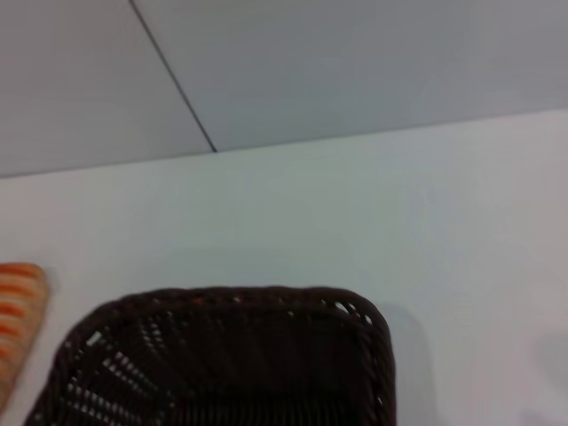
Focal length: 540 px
Need depth of the spot at (58, 183) from the camera. Report lengths in mm. Roughly is fine.
567
camera to the spot at (216, 224) distance pls
Report lengths in mm. Roughly is fine.
474
From the camera, how far is the spot at (124, 27)? Report lengths in mm. Roughly is fine.
400
How far is the spot at (236, 179) away from the spot at (173, 200)? Report lengths in mm. Roughly is fine.
63
